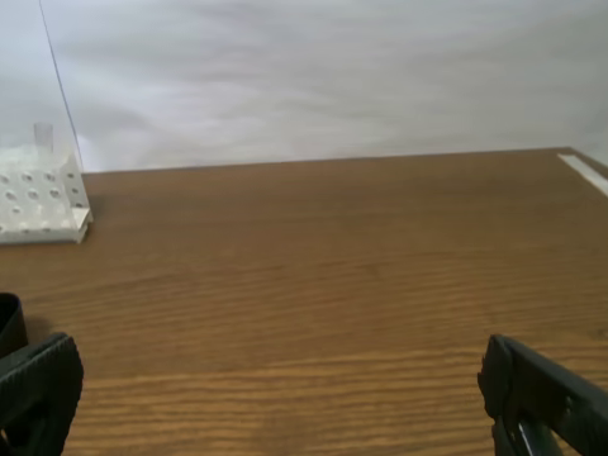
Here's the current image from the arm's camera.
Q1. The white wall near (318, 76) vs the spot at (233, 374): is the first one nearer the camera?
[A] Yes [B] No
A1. B

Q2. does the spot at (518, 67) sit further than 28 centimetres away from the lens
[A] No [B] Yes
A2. B

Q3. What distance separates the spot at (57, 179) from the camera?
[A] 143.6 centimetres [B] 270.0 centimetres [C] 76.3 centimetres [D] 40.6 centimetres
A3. D

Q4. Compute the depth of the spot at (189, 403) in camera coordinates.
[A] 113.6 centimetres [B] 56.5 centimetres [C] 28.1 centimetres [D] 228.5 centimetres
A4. C

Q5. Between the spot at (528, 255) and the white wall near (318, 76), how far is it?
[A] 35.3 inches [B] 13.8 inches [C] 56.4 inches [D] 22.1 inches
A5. B

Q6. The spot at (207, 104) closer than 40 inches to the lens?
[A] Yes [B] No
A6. A

